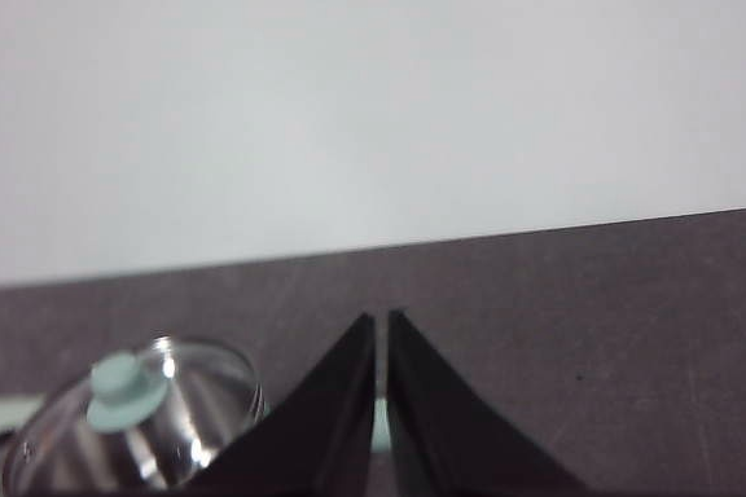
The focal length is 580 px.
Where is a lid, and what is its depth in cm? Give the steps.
Pixel: (148, 419)
Edge pixels: (28, 420), (264, 406)
Size in pixels = √((264 - 28)² + (420 - 406)²) = 236 px
True size ≈ 15.2 cm
Distance from the camera = focal length · true size / size in pixels = 580 · 15.2 / 236 = 37.4 cm
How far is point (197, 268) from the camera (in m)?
0.88
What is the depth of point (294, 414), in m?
0.08
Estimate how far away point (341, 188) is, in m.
0.82
